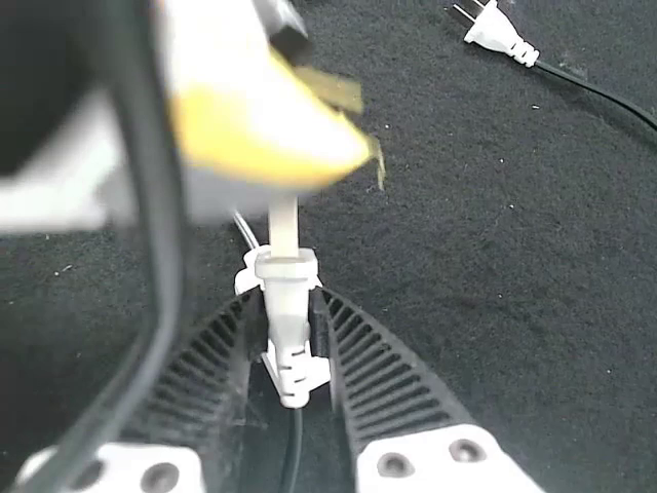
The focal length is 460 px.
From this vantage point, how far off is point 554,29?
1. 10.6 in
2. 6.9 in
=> 1
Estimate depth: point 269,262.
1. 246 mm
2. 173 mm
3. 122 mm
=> 3
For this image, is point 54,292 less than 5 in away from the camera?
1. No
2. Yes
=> 1
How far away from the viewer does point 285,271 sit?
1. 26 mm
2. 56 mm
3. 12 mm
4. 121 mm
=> 4
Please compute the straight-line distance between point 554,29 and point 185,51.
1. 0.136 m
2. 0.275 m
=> 2
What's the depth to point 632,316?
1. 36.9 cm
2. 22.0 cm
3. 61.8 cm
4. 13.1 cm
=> 2
